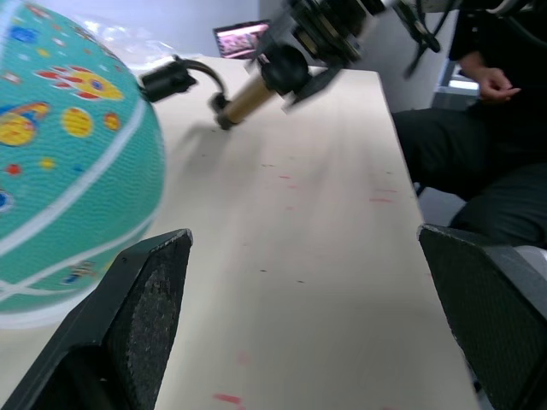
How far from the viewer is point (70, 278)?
168 millimetres

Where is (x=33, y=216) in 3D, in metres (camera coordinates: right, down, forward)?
(-0.100, 0.005, 0.141)

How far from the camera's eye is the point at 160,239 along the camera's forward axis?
3.39 inches

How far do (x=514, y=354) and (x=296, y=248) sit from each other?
21.3 cm

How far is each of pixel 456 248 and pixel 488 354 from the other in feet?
0.080

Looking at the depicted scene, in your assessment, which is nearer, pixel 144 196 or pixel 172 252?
pixel 172 252

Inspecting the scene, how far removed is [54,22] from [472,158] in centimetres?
98.3

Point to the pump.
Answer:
(257,90)

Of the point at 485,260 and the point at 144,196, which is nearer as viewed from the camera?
the point at 485,260

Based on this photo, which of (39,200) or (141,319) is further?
(39,200)

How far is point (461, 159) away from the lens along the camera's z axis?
908 millimetres

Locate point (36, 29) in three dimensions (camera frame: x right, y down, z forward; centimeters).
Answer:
(-11.3, -8.4, 16.0)

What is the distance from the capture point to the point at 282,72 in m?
0.275

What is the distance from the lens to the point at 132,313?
63 mm

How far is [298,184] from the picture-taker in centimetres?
35.2

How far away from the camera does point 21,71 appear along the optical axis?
5.74 inches

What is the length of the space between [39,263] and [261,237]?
0.534 feet

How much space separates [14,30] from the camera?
0.152 m
